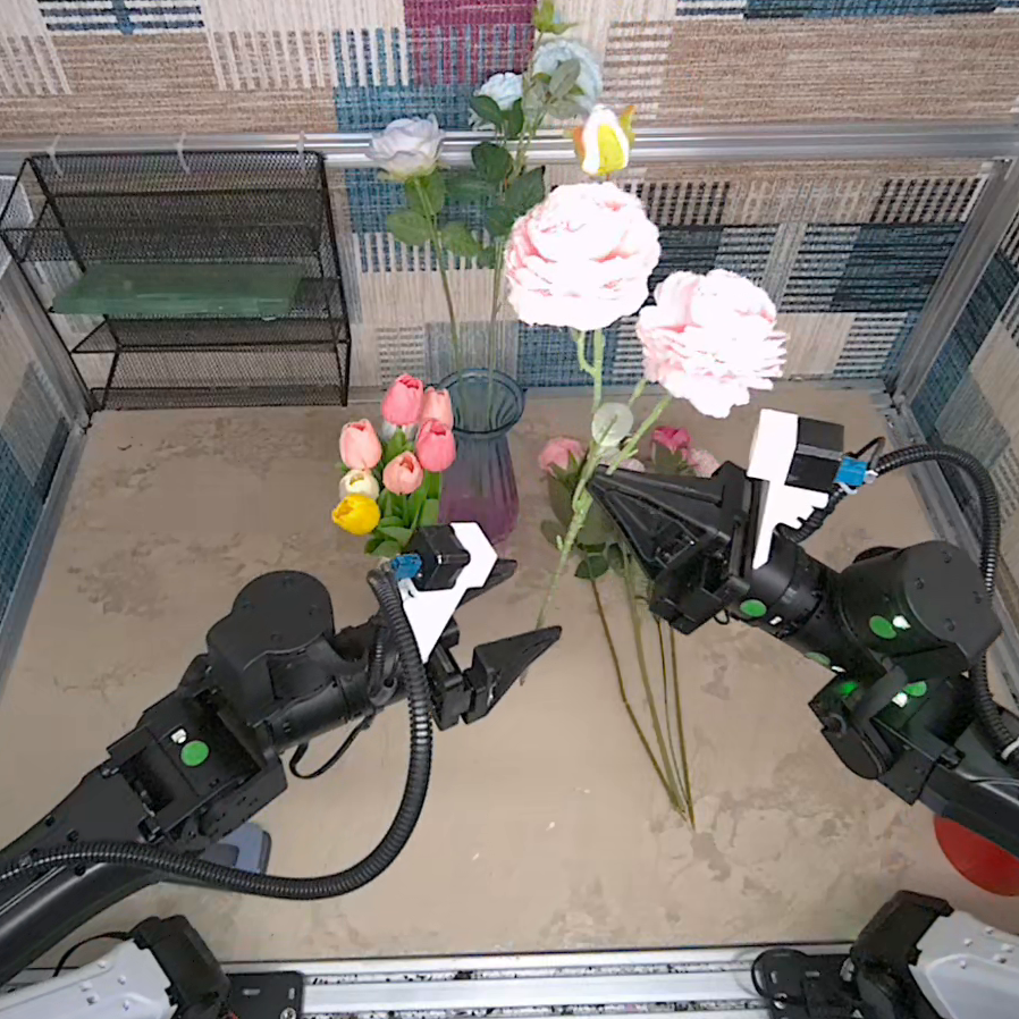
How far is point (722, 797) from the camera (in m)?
0.877
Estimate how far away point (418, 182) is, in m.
0.864
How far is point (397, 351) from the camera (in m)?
1.221
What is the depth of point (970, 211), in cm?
105.8
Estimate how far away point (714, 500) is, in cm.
52.9
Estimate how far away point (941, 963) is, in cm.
62.2
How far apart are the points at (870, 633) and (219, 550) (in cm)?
78.7
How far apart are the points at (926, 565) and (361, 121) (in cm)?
75.1
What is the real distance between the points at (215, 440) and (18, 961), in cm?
81.3
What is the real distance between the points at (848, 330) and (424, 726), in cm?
103.9
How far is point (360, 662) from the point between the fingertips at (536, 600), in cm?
14.1
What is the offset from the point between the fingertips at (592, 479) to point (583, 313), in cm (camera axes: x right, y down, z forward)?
-2.3, -8.2, -11.9
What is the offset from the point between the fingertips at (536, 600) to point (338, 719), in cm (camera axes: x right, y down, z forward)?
-13.2, 6.5, -7.3
